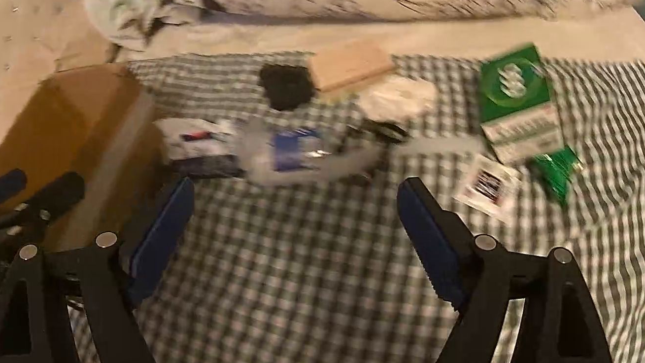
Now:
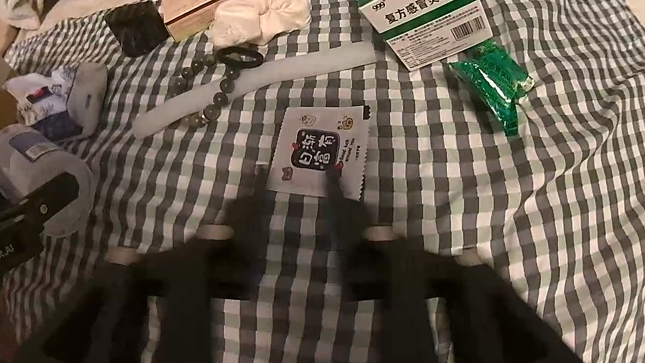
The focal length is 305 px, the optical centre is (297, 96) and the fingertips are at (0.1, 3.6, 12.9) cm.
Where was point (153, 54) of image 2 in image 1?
[304, 113]
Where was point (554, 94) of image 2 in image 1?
[593, 173]
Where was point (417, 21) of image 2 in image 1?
[517, 138]
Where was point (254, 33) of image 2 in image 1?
[401, 113]
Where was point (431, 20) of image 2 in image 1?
[526, 139]
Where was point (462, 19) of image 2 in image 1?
[546, 139]
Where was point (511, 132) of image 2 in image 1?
[562, 201]
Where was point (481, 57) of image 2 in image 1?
[551, 151]
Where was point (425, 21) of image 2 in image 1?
[522, 139]
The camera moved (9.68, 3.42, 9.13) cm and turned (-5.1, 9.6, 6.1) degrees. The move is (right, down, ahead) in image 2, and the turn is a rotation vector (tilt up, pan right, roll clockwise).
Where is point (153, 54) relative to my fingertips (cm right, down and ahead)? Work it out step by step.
Match in image 1: (304, 113)
Lens distortion: too large to triangulate
Depth by eye: about 29.6 cm
Right of the camera: about -15.3 cm
Down from the camera: about -4.4 cm
Offset = (right, down, depth) - fingertips = (-15.3, -4.4, 29.6) - (0.1, 3.6, 12.9) = (-15.4, -8.0, 16.7) cm
If I closed now, would that point be between the fingertips? no
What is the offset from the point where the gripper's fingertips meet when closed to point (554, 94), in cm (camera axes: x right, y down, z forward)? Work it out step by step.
Match in image 1: (593, 173)
Lens distortion: too large to triangulate
Depth by eye: about 17.6 cm
Right of the camera: about 20.1 cm
Down from the camera: about -0.1 cm
Offset = (right, down, depth) - fingertips = (20.1, -0.1, 17.6) - (0.1, 3.6, 12.9) = (20.0, -3.7, 4.7) cm
If I closed now, would that point be between the fingertips? no
